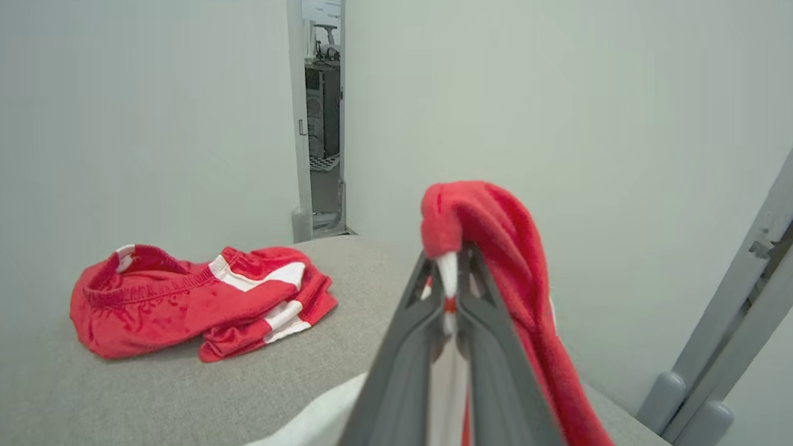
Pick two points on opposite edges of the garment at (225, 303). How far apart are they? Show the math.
Real span ≈ 25.6 cm
Opposite edges: (71, 301), (334, 305)
Span in the image = √((334 - 71)² + (305 - 301)²) = 263 px
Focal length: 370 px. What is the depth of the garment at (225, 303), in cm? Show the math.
Depth = focal length · real span / span in the image = 370 · 25.6 / 263 = 36.0 cm
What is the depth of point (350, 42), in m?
0.938
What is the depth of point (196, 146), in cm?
71.0
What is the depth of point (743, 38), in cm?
41.5
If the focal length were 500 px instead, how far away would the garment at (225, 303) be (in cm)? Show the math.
Depth = focal length · real span / span in the image = 500 · 25.6 / 263 = 48.7 cm
